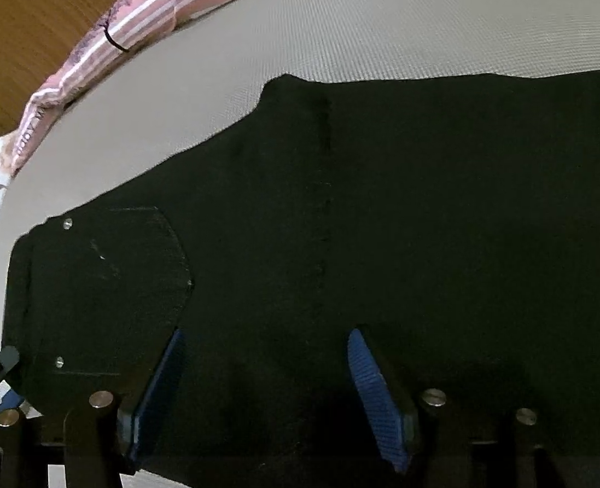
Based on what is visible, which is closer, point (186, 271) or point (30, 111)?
point (186, 271)

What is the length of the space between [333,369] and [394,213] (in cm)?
7.4

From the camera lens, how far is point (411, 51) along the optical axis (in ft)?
0.669

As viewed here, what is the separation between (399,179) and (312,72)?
132mm

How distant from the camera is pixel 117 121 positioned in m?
0.360

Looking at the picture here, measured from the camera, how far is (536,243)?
0.392 feet

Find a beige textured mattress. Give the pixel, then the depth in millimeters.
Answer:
(377, 28), 228 millimeters

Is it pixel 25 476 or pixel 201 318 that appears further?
pixel 201 318

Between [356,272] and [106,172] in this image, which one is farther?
[106,172]

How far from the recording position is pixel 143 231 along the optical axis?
206 mm

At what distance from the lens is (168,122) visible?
29.6 centimetres

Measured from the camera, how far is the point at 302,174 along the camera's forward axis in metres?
0.180

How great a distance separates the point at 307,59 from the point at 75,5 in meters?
0.636

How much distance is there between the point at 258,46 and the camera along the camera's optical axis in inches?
11.23

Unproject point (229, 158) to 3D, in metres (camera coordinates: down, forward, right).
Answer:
(-0.055, 0.207, -0.044)

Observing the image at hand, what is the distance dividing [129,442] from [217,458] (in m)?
0.094

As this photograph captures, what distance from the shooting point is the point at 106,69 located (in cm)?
45.2

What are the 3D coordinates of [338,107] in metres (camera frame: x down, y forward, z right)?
(-0.080, 0.187, 0.024)
